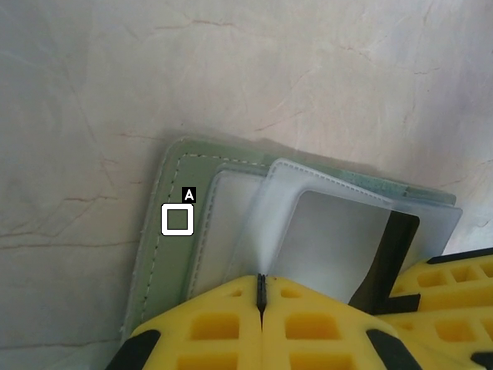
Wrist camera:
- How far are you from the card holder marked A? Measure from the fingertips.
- 36mm
